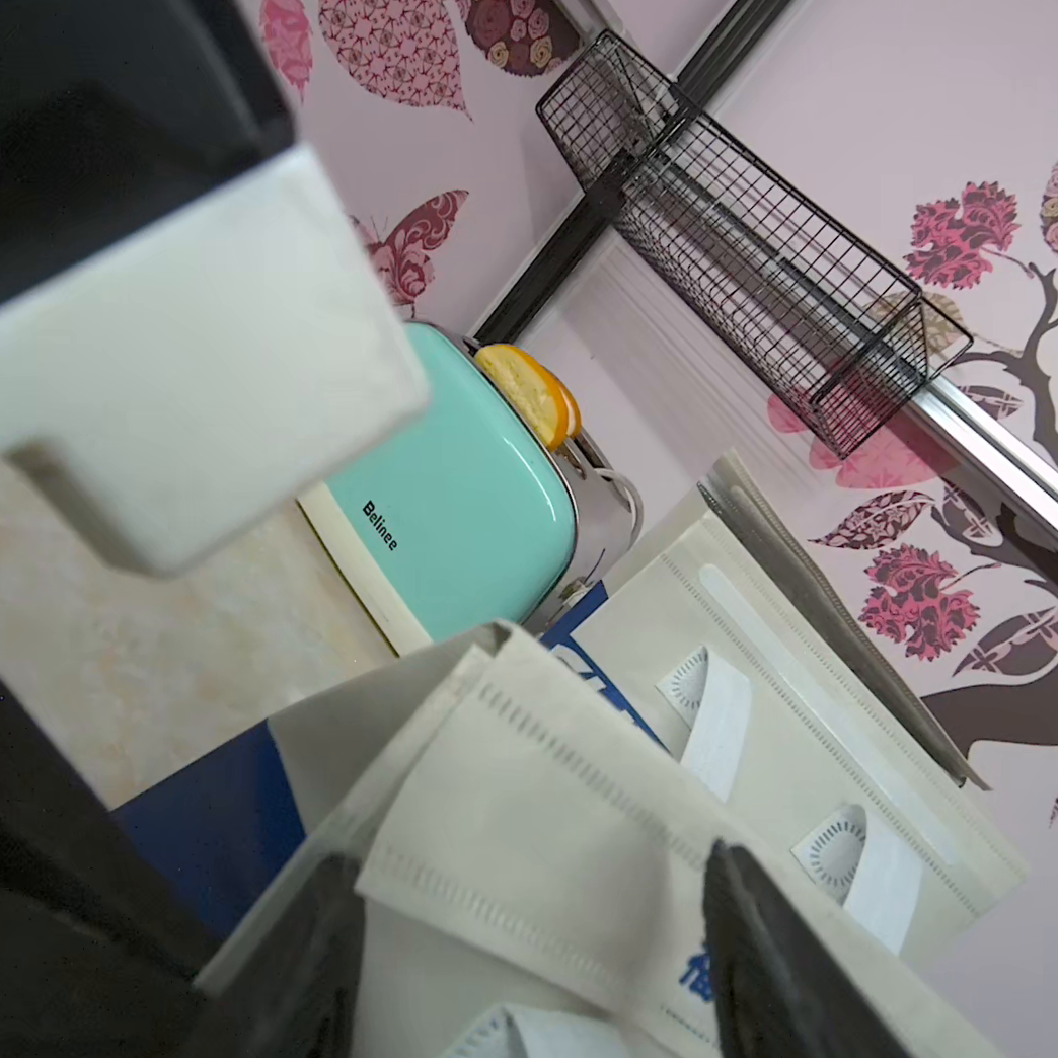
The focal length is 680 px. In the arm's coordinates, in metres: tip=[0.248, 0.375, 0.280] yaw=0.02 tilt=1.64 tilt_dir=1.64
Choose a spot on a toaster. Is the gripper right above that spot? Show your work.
Toaster: pixel (471, 525)
Going straight down, the gripper lands at: (489, 932)
Offset right in the picture: about 0.042 m (as if seen from straight overhead; perspective puts the point's pixel left of the landing spot)
Offset up in the picture: about 0.401 m
Picture right, in the arm's axes = (cos(yaw), sin(yaw)) = (cos(0.02), sin(0.02)) = (1.000, 0.020)
Picture up, in the arm's axes = (-sin(yaw), cos(yaw)) = (-0.020, 1.000)
Move = offset right * picture right + offset up * picture up = 0.042 * (1.000, 0.020) + 0.401 * (-0.020, 1.000) = (0.034, 0.402) m
Goal = tip + move = (0.248, 0.375) + (0.034, 0.402) = (0.282, 0.777) m
Length of the move = sqrt(0.034^2 + 0.402^2) = 0.403 m
Lined up (within 0.02 m)? 0.403 >= 0.02, so no
